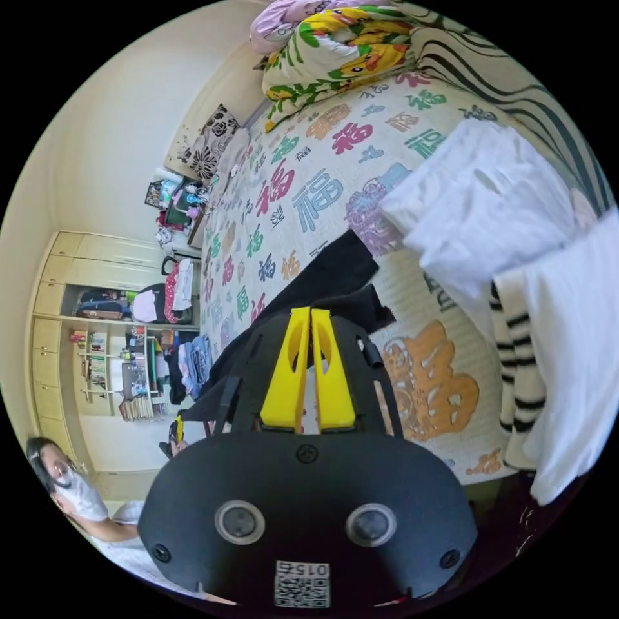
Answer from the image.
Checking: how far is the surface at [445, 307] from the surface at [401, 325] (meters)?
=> Close to 0.07 meters.
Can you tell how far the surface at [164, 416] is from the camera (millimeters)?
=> 1765 millimeters, roughly.
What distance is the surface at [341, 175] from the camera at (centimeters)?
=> I'd say 32 centimeters.
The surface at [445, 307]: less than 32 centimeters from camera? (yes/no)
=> Yes
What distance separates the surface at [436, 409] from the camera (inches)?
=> Roughly 7 inches.
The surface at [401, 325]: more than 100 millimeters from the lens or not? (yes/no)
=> Yes
